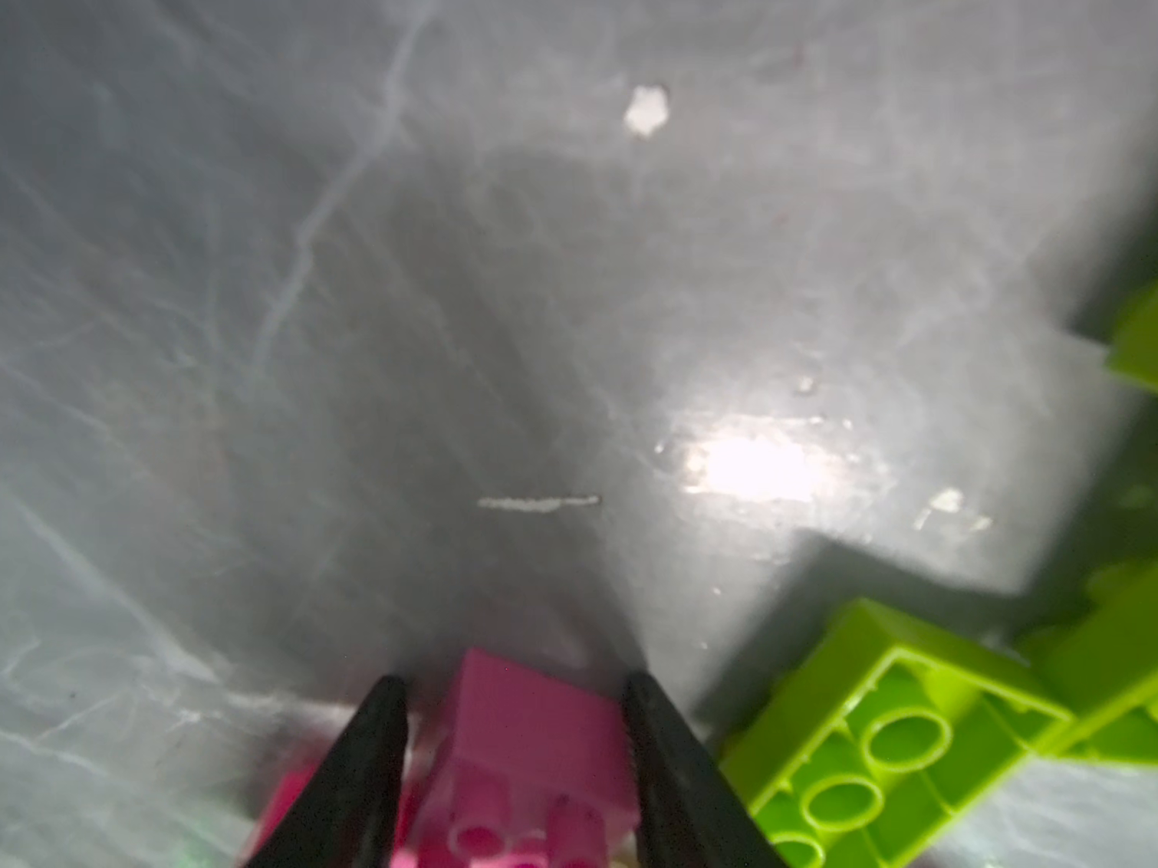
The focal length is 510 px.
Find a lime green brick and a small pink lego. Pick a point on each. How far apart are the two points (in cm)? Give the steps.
Lime green brick: at (908, 716), depth ~ 8.1 cm
Small pink lego: at (529, 783), depth ~ 7.6 cm
Difference in the image plane ~ 6.0 cm
Depth difference = 8.1 - 7.6 = 0.5 cm
Straight-line distance = sqrt(difference in the image plane**2 + depth difference**2) = sqrt(6.0**2 + 0.5**2) = 6.0 cm
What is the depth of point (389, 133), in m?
0.062
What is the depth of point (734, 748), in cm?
9.3
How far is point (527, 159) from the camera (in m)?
0.062
